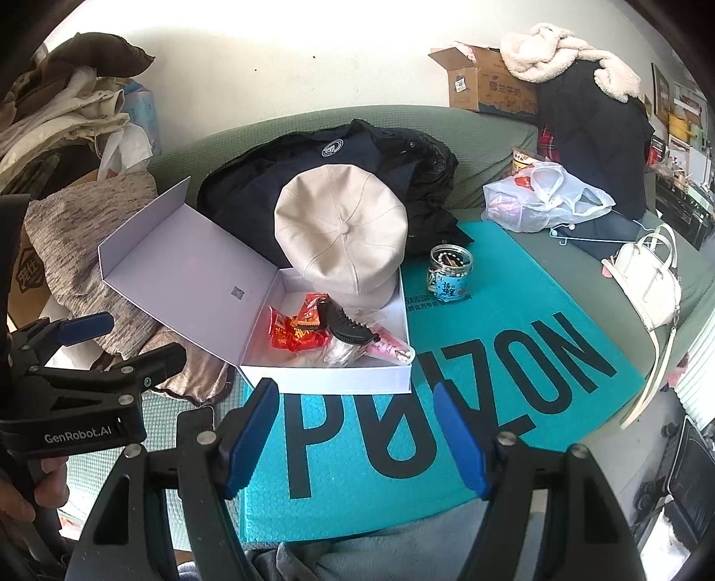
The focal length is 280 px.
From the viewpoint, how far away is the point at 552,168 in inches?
21.45

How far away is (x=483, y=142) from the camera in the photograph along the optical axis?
69.1 cm

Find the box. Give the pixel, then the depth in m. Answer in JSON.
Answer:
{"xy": [326, 385], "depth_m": 0.347}

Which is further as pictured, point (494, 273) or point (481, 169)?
point (481, 169)

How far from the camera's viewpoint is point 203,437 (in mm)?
73

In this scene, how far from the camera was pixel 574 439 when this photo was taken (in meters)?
0.250

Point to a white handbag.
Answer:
(648, 277)

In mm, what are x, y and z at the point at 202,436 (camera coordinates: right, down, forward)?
(-50, 42, 73)

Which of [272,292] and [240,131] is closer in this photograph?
[272,292]

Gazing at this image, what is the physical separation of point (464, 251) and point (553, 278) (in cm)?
24.8

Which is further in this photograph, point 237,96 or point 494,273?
point 237,96

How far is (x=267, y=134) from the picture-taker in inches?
22.62

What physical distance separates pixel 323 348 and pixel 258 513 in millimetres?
255

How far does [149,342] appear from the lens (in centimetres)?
34.6

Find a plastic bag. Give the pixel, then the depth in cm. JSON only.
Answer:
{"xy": [541, 197], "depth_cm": 59.9}

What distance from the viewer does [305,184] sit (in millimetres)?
423

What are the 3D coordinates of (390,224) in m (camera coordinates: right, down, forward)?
(0.056, -0.132, 0.417)

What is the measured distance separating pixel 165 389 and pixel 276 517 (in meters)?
0.267

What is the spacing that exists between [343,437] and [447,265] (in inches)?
12.95

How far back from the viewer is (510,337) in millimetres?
406

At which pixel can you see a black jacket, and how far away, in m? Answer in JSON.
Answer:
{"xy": [358, 157], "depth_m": 0.464}
